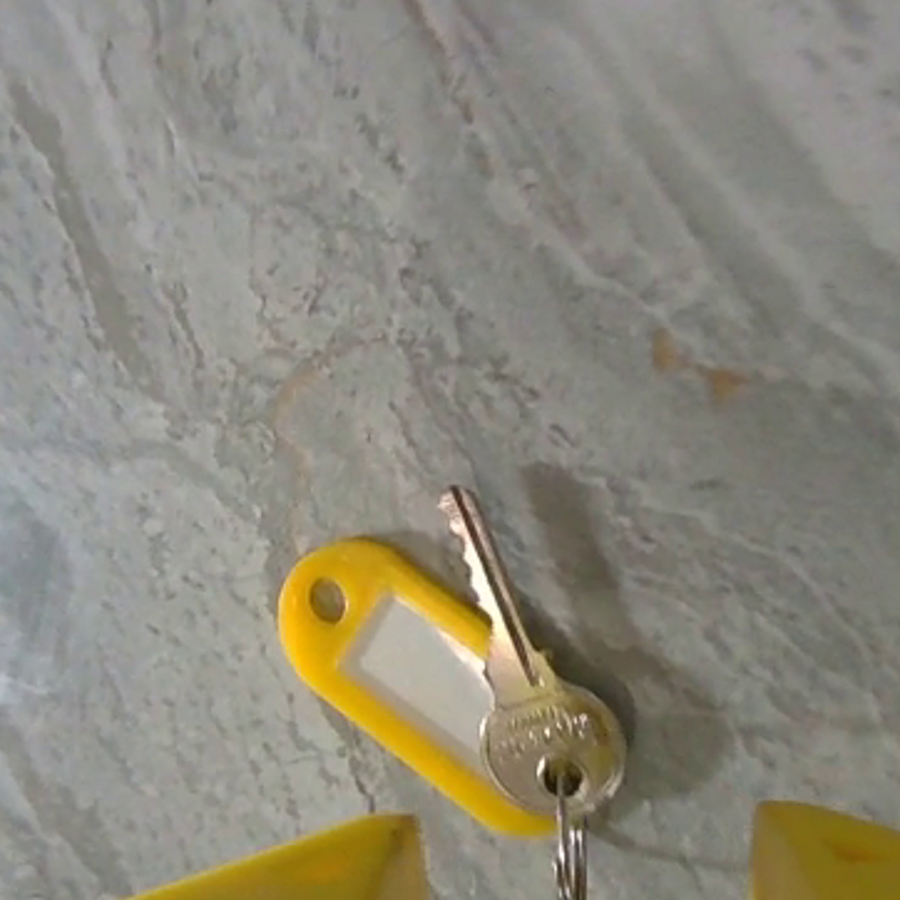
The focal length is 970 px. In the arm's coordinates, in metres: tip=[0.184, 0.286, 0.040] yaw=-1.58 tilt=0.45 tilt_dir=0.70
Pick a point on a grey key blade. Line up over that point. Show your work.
Grey key blade: at (510, 660)
Going straight down, the gripper lands at: (650, 756)
Error right in the image ≈ -0.016 m
Error up in the image ≈ 0.012 m
Image right, in the arm's axes = (cos(yaw), sin(yaw)) = (cos(-1.58), sin(-1.58)) = (-0.009, -1.000)
Image up, in the arm's axes = (-sin(yaw), cos(yaw)) = (1.000, -0.009)
Move = error right × image right + error up × image up = -0.016 × (-0.009, -1.000) + 0.012 × (1.000, -0.009) = (0.012, 0.016) m
Target = tip + move = (0.184, 0.286) + (0.012, 0.016) = (0.196, 0.302) m
Distance to move = √(0.012² + 0.016²) = 0.02000 m
Lined up to begin with (within 0.02 m)? 0.02000 ≥ 0.02, so no
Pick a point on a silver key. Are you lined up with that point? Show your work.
Silver key: at (555, 747)
Going straight down, the gripper lands at: (650, 756)
Error right in the image ≈ -0.011 m
Error up in the image ≈ 0.002 m
Image right, in the arm's axes = (cos(yaw), sin(yaw)) = (cos(-1.58), sin(-1.58)) = (-0.009, -1.000)
Image up, in the arm's axes = (-sin(yaw), cos(yaw)) = (1.000, -0.009)
Move = error right × image right + error up × image up = -0.011 × (-0.009, -1.000) + 0.002 × (1.000, -0.009) = (0.002, 0.011) m
Target = tip + move = (0.184, 0.286) + (0.002, 0.011) = (0.186, 0.297) m
Distance to move = √(0.002² + 0.011²) = 0.011 m
Lined up (within 0.02 m)? 0.011 < 0.02, so yes
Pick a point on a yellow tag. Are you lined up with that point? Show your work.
Yellow tag: at (379, 637)
Going straight down, the gripper lands at: (650, 756)
Error right in the image ≈ -0.035 m
Error up in the image ≈ 0.014 m
Image right, in the arm's axes = (cos(yaw), sin(yaw)) = (cos(-1.58), sin(-1.58)) = (-0.009, -1.000)
Image up, in the arm's axes = (-sin(yaw), cos(yaw)) = (1.000, -0.009)
Move = error right × image right + error up × image up = -0.035 × (-0.009, -1.000) + 0.014 × (1.000, -0.009) = (0.014, 0.035) m
Target = tip + move = (0.184, 0.286) + (0.014, 0.035) = (0.198, 0.321) m
Distance to move = √(0.014² + 0.035²) = 0.038 m
Lined up (within 0.02 m)? 0.038 ≥ 0.02, so no
